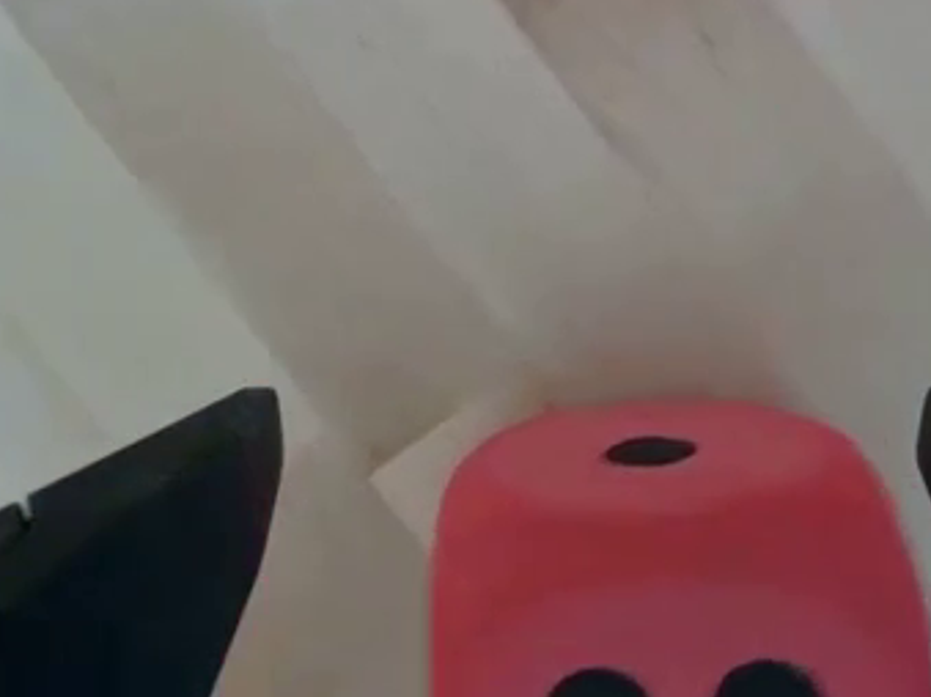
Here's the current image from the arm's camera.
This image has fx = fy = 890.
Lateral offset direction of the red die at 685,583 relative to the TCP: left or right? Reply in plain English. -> To line up with the red die at 685,583, the gripper must shift right.
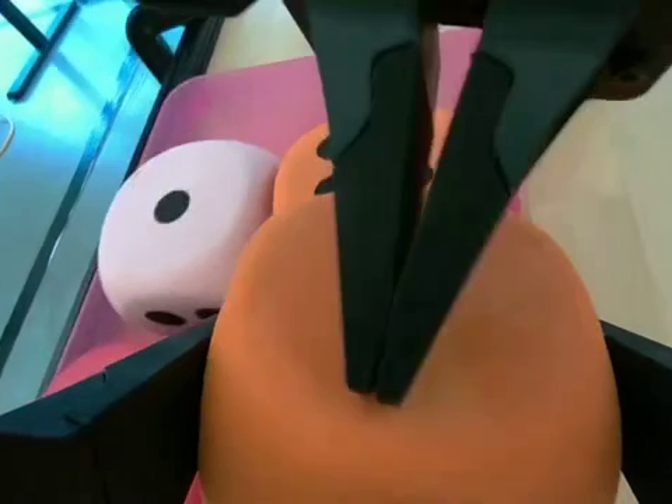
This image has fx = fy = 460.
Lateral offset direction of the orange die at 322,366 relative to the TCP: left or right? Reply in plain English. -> To line up with the orange die at 322,366, the gripper must shift left.
